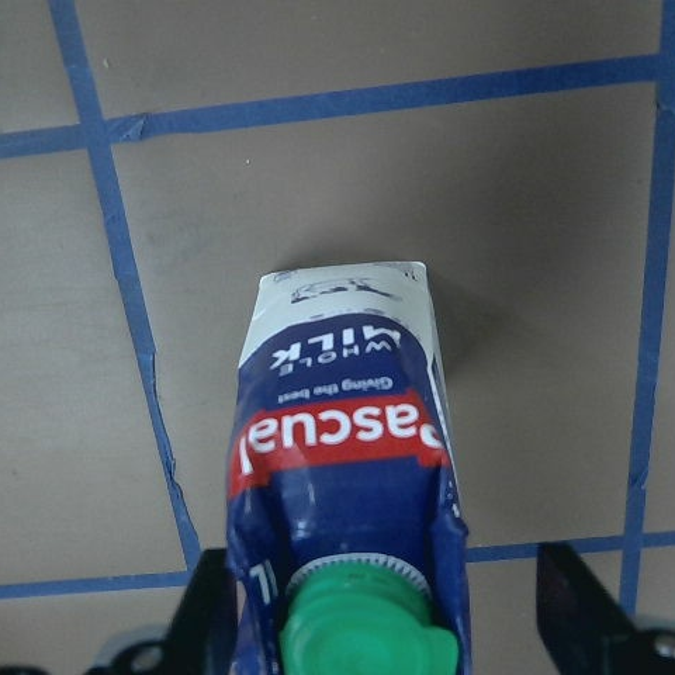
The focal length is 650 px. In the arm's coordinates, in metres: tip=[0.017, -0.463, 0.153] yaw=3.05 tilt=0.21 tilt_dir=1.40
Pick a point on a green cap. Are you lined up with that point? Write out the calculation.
Green cap: at (359, 619)
Where the gripper would land: (366, 353)
Gap right in the picture ~ -0.007 m
Gap up in the picture ~ 0.014 m, ignoring height (the point only appears below the landing spot because of the viewpoint)
Picture right, in the arm's axes = (cos(yaw), sin(yaw)) = (cos(3.05), sin(3.05)) = (-0.996, 0.091)
Picture up, in the arm's axes = (-sin(yaw), cos(yaw)) = (-0.091, -0.996)
Move = gap right * picture right + gap up * picture up = -0.007 * (-0.996, 0.091) + 0.014 * (-0.091, -0.996) = (0.006, -0.015) m
New position = tip + move = (0.017, -0.463) + (0.006, -0.015) = (0.023, -0.478) m
Distance to move = sqrt(0.006**2 + (-0.015)**2) = 0.016 m
Lined up (within 0.02 m)? 0.016 < 0.02, so yes
